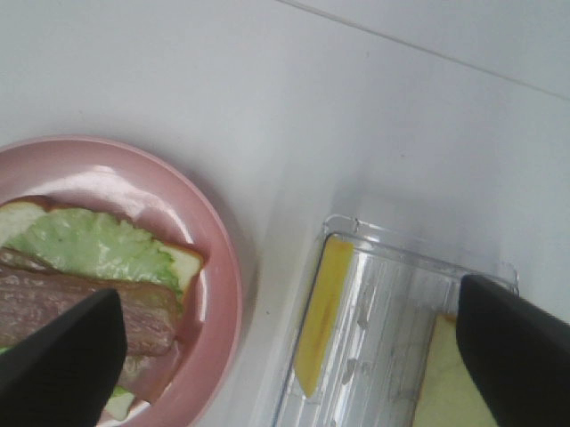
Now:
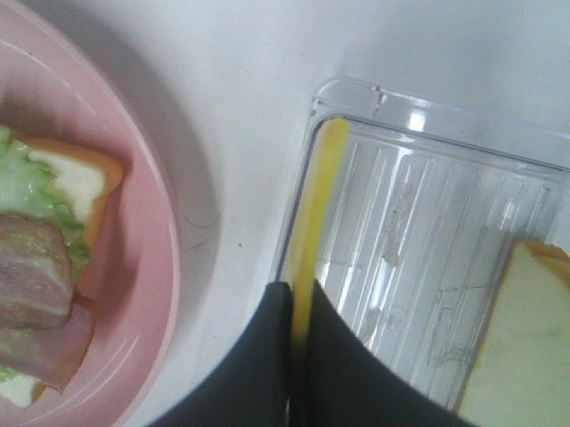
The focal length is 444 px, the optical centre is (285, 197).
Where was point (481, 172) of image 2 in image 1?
[414, 270]
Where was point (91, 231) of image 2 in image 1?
[185, 296]
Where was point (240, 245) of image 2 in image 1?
[267, 312]
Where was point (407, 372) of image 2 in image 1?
[375, 407]
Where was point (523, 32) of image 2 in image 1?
[431, 192]
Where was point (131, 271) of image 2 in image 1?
[199, 327]
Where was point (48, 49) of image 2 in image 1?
[175, 190]
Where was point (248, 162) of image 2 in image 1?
[276, 258]
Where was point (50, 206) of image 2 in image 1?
[168, 279]
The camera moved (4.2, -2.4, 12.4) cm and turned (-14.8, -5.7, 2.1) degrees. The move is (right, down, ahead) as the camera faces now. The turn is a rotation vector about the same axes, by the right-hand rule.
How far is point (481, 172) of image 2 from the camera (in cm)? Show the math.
Same point in image 1: (414, 270)
Lens distortion: small
Without the rotation = (414, 270) rotated by (14.8, 5.7, -2.1) degrees = (463, 149)
Parallax in y = 149 - 172 = -23 px
Pixels from centre = 149 - 197 = -48 px
Depth = (focal length · move down - pixels from centre · move ahead) / parallax = (444 · (-2.4) - (-48) · 12.4) / (-23) = (-1065.6 - (-595.2)) / (-23) = -470.4 / (-23) = 20.5 cm
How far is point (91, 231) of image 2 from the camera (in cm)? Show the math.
Same point in image 1: (185, 296)
Lens distortion: small
Without the rotation = (185, 296) rotated by (14.8, 5.7, -2.1) degrees = (234, 182)
Parallax in x = 234 - 91 = 143 px
Pixels from centre = 234 - 285 = -51 px
Depth = (focal length · move right - pixels from centre · move ahead) / parallax = (444 · 4.2 - (-51) · 12.4) / 143 = (1864.8 - (-632.4)) / 143 = 2497.2 / 143 = 17.5 cm
